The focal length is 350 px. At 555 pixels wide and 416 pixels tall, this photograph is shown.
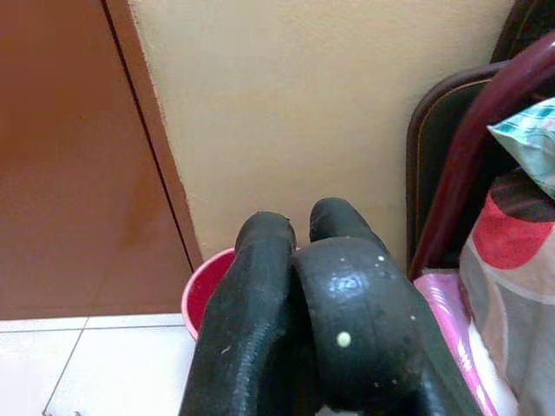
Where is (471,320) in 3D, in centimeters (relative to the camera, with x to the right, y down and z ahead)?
(27.2, 16.7, 49.2)

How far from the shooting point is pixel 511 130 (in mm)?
395

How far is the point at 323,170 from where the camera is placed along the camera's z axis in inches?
23.92

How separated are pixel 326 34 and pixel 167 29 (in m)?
0.221

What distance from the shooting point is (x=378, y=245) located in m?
0.076

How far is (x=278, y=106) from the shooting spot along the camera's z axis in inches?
21.48

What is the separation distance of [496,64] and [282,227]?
50.9 cm

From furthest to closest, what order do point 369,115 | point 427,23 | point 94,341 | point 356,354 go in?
point 94,341
point 369,115
point 427,23
point 356,354

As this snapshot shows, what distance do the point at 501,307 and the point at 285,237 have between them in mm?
453

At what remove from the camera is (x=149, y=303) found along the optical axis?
2.823 feet

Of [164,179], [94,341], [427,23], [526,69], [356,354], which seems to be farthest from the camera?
[94,341]

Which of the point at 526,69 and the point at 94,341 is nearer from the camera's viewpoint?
the point at 526,69

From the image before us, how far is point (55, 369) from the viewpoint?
0.803 meters

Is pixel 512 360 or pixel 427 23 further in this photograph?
pixel 427 23

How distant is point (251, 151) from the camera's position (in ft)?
1.958

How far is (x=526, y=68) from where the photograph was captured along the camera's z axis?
394 mm

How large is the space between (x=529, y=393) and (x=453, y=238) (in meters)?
0.216

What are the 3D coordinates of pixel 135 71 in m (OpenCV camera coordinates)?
(-0.215, -0.196, 0.521)

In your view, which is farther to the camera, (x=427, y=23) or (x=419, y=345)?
(x=427, y=23)

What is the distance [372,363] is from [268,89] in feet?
1.672

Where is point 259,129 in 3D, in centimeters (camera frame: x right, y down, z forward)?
(-3.2, -11.9, 57.1)

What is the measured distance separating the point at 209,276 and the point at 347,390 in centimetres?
65.7

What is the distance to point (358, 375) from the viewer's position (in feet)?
0.213
